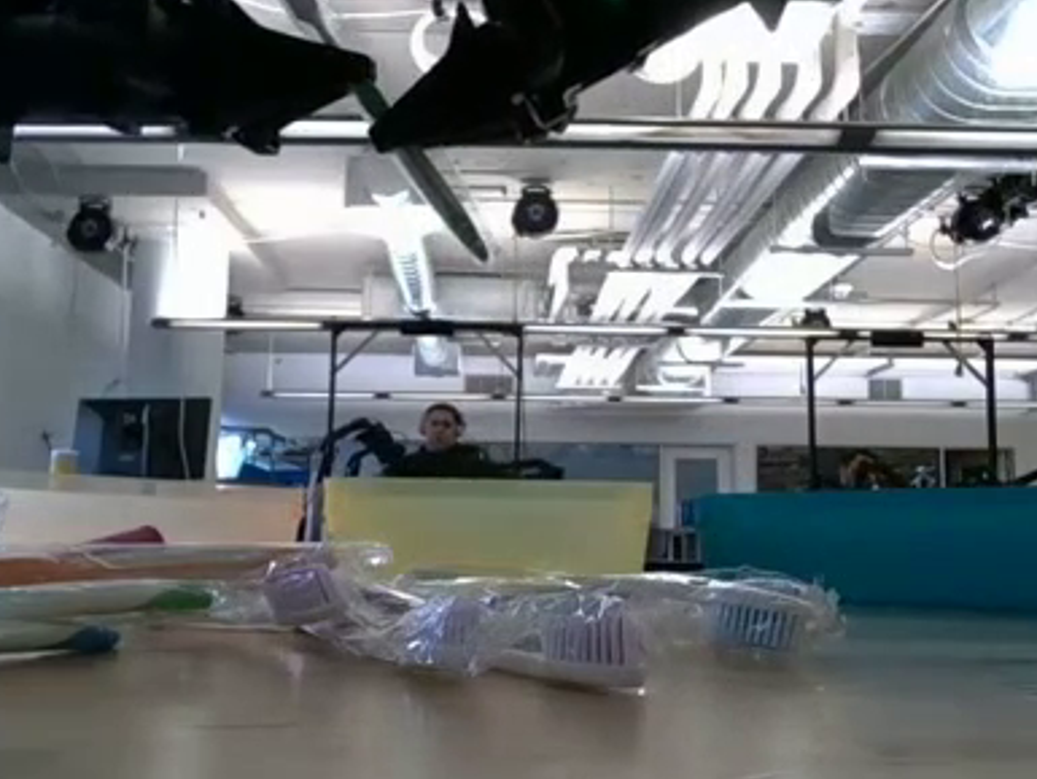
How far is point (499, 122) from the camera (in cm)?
43.8
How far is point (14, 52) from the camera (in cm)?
44.3
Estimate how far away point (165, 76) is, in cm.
38.5
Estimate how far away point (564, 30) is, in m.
0.37
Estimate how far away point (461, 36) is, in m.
0.43
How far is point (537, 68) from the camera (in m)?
0.37
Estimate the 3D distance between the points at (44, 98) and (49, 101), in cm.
0.3
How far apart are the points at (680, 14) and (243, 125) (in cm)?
25.8
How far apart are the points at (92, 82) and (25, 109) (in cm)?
4.6
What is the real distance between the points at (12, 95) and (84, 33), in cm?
5.3
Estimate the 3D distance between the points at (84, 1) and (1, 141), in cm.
9.1
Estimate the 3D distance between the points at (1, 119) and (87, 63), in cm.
6.9
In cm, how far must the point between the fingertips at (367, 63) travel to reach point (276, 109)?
5.6
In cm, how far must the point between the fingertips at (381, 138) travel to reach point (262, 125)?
6.7
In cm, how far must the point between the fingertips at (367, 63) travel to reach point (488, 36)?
7.2
